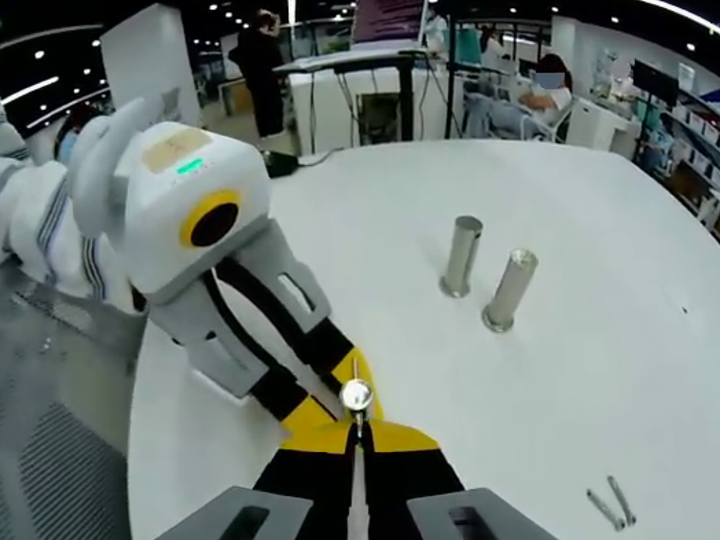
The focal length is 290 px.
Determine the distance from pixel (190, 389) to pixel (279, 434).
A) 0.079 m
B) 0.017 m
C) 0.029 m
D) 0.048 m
A
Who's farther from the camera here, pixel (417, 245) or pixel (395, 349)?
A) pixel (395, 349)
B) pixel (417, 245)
B
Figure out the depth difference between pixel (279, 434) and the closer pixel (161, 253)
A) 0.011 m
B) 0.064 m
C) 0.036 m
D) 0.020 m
B
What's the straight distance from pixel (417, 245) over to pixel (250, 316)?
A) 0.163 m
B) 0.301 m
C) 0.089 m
A
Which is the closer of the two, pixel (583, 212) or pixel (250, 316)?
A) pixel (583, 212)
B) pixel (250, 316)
B
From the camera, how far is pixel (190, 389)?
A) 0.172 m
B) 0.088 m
A
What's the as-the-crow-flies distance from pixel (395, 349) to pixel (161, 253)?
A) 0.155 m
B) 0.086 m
A
